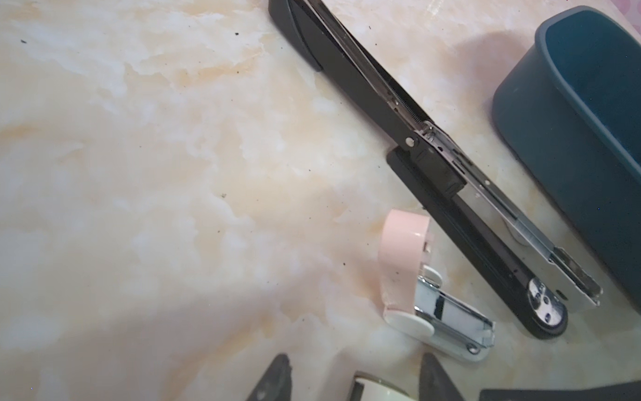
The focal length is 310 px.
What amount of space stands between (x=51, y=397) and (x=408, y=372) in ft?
0.483

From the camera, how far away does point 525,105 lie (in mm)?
217

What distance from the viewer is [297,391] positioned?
0.144 meters

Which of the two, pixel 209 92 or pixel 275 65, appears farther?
pixel 275 65

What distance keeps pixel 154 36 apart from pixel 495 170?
0.825 feet

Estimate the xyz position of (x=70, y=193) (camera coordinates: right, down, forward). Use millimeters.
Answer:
(-111, -3, 154)

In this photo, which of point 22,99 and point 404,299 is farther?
point 22,99

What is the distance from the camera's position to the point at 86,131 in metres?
0.166

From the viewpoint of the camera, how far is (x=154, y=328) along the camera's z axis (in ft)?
0.463

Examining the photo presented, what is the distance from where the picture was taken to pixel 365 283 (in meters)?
0.171

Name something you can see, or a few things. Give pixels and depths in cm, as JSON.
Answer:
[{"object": "glossy beige marble-pattern table", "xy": [113, 155], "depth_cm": 16.5}, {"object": "dark teal plastic tray", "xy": [546, 132], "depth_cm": 21.0}, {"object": "long black stapler", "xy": [343, 55], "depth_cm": 19.8}]

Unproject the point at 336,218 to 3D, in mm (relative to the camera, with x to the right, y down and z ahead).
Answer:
(10, 10, 182)

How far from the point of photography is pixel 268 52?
0.715 feet

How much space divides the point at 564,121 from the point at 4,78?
32.1 centimetres

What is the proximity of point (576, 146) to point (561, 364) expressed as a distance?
0.440ft

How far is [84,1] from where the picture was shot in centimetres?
19.5

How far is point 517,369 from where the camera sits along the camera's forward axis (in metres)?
0.174

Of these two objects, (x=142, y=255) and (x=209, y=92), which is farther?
(x=209, y=92)
